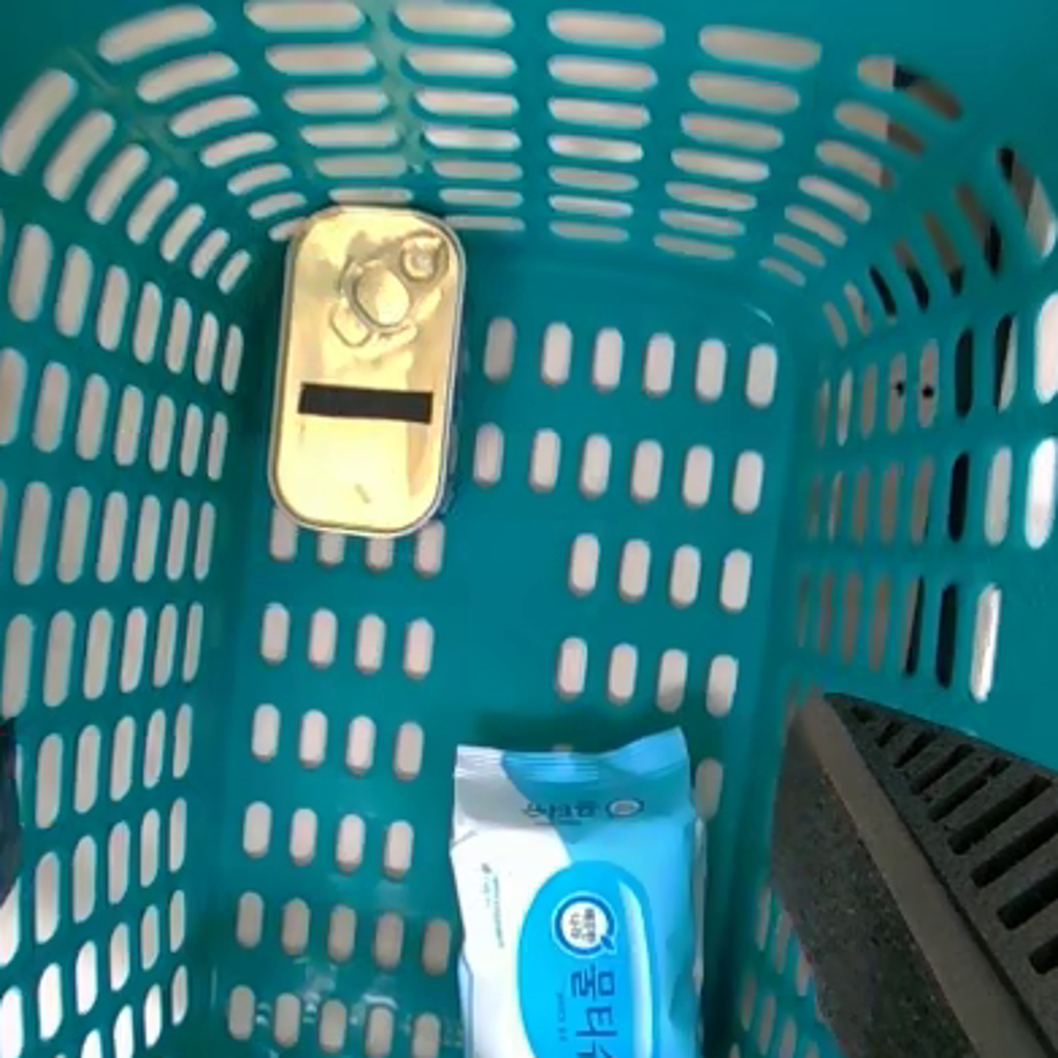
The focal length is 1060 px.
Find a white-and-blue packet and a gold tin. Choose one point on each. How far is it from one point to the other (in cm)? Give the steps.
White-and-blue packet: pixel (583, 961), depth: about 33.4 cm
Gold tin: pixel (366, 380), depth: about 33.2 cm
Offset in the image plane: about 19.6 cm
Depth offset = 33.4 - 33.2 = 0.2 cm
Total distance = sqrt(offset in the image plane^2 + depth offset^2) = sqrt(19.6^2 + 0.2^2) = 19.6 cm
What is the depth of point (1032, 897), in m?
0.083
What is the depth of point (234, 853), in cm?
40.1
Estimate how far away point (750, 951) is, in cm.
35.4
